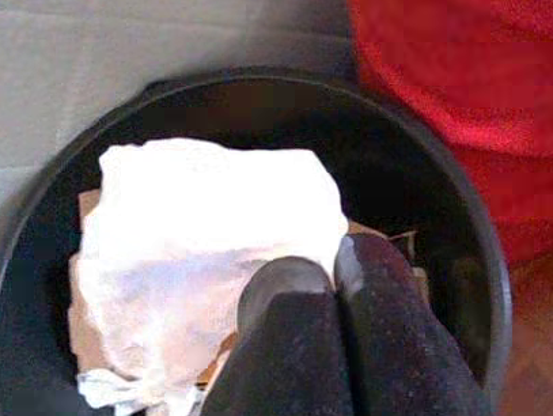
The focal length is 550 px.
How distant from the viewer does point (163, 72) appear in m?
0.352

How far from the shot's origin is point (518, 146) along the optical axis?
13.12 inches

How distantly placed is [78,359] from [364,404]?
0.340 meters

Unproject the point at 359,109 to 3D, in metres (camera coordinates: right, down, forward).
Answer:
(0.050, -0.059, 0.327)

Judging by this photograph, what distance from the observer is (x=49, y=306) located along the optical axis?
354mm

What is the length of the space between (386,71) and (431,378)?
272 millimetres

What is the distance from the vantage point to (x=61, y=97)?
1.055ft

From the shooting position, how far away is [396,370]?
0.060m

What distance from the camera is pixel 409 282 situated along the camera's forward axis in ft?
0.262

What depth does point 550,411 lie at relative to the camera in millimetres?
503

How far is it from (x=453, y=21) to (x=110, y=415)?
0.316 meters

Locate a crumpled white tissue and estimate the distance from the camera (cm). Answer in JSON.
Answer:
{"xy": [208, 245], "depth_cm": 10.1}

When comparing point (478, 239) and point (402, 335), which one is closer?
point (402, 335)

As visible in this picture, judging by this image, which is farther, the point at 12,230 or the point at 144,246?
the point at 12,230

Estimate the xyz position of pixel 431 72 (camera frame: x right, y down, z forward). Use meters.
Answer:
(0.083, -0.072, 0.289)

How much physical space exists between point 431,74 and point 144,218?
0.227 m

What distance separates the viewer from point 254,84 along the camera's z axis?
0.349 m

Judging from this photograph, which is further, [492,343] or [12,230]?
[12,230]
